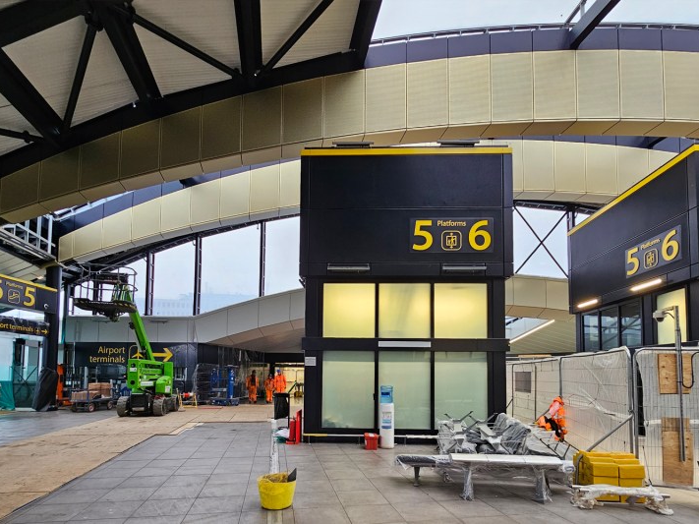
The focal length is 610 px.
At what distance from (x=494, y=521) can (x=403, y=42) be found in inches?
533

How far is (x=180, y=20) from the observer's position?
1369 centimetres

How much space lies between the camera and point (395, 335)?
14763 millimetres

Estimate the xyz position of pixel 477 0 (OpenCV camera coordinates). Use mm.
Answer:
(4128, -8452, 19608)

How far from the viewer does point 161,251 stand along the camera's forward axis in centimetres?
3722

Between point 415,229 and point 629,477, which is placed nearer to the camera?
point 629,477

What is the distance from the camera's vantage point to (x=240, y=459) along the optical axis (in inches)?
470

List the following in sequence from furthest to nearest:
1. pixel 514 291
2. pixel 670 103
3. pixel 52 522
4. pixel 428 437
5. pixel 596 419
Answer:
pixel 514 291, pixel 670 103, pixel 428 437, pixel 596 419, pixel 52 522

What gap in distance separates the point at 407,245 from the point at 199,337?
71.0 feet

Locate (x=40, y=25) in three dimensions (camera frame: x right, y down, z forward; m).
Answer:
(-6.03, -4.63, 11.76)

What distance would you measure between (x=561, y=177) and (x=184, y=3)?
17369 millimetres

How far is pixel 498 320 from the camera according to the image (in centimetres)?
1449

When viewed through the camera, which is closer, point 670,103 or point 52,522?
point 52,522

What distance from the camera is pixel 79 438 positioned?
51.1 ft

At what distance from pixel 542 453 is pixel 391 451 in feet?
14.4

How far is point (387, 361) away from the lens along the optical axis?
14565 mm

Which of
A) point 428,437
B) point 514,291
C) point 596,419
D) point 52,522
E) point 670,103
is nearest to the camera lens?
point 52,522

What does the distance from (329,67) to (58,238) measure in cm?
1890

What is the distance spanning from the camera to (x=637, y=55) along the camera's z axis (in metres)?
16.8

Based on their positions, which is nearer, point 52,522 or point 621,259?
point 52,522

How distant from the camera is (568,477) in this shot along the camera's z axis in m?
8.87

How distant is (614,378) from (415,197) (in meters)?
6.49

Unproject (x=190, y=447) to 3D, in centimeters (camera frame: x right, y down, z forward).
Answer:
(-360, 420, 1364)
